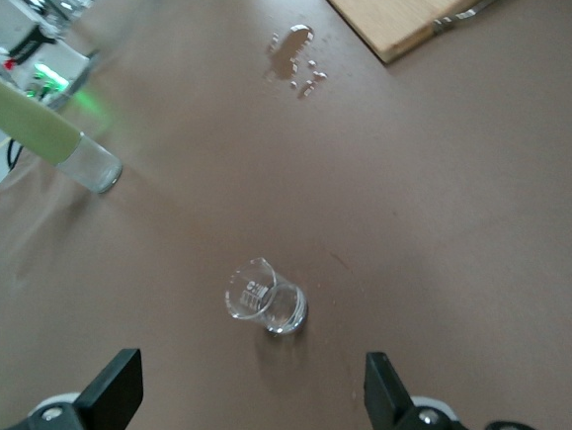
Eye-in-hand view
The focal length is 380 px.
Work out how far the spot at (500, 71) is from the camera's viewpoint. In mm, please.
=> 360 mm.
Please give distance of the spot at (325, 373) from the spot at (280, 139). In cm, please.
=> 28.3 cm.
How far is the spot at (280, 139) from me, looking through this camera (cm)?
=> 47.5 cm.
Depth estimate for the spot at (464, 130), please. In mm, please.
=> 346 mm.
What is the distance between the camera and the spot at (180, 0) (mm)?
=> 966 mm.
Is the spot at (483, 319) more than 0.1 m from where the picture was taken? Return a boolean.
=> True
